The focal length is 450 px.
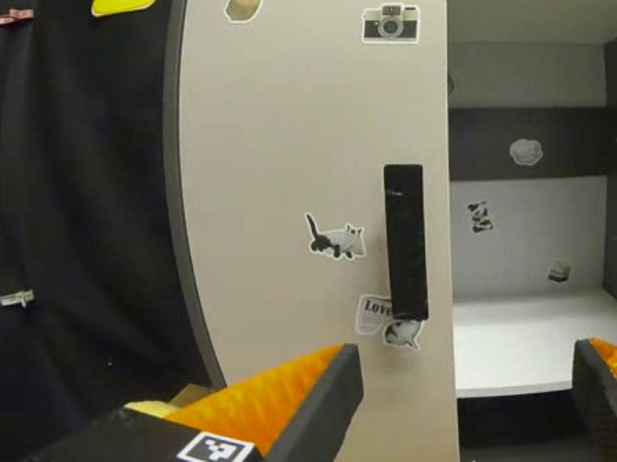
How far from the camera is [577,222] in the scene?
601 millimetres

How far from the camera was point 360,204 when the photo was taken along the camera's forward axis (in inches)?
14.91

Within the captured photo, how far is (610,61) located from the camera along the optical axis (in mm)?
480

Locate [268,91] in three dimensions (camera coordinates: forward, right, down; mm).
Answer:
(375, -40, -136)

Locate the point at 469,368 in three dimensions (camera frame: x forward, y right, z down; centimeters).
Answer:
(47.9, 17.4, 19.3)

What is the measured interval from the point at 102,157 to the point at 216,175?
23.59 inches

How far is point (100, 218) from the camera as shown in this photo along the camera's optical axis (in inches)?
36.13

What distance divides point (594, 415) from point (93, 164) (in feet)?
3.220

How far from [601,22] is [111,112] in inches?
35.63

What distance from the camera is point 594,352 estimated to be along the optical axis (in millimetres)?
120

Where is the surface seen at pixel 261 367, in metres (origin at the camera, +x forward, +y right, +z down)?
(0.466, -0.061, 0.169)

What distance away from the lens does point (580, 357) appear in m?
0.125

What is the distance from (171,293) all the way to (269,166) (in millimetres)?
659

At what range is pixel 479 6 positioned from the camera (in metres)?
0.378

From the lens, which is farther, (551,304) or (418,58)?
(551,304)

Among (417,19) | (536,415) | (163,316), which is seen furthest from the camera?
(163,316)

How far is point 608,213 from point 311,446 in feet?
2.146

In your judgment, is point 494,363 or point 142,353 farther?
point 142,353

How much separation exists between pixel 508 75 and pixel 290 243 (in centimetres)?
44.3

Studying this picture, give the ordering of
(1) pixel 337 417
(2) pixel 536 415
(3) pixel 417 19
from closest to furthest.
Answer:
(1) pixel 337 417, (3) pixel 417 19, (2) pixel 536 415

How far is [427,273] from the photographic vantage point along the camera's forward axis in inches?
14.71

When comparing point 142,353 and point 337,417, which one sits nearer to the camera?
point 337,417

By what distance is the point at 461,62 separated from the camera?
0.582 m
